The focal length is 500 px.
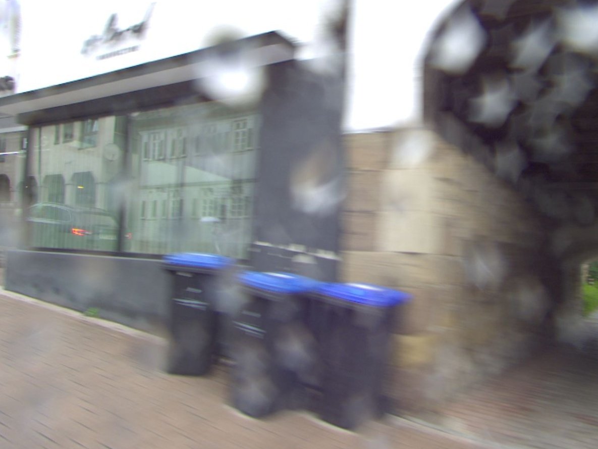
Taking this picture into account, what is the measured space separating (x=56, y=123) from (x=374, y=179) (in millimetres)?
5263

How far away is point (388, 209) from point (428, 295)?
0.80 meters

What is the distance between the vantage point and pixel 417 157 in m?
4.20

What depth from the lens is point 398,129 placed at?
14.1ft

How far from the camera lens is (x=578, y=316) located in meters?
12.5

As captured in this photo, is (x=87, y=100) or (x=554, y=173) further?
(x=554, y=173)

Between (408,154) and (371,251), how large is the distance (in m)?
0.88

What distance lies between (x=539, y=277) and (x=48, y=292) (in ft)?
25.9

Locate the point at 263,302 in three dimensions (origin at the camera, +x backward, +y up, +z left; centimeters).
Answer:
(-383, -58, 26)

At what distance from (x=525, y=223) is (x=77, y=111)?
6.70 m

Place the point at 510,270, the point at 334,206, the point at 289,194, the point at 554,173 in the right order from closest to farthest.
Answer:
the point at 334,206, the point at 289,194, the point at 510,270, the point at 554,173

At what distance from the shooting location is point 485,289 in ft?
18.9

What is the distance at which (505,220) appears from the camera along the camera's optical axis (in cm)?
664

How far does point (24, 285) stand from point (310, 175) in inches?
201

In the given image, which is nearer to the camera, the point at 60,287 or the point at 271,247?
the point at 271,247

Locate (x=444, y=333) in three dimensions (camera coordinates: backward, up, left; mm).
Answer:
(-4561, -992, -1381)

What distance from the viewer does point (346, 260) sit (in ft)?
14.9

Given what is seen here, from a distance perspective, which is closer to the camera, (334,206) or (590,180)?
(334,206)

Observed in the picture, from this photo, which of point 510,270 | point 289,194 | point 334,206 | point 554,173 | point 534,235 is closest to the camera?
point 334,206

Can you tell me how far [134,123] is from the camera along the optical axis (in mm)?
6736

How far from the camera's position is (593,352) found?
8332 mm

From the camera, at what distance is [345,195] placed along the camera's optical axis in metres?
4.61

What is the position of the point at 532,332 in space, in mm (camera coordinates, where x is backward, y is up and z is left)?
(-7939, -1746, -3939)
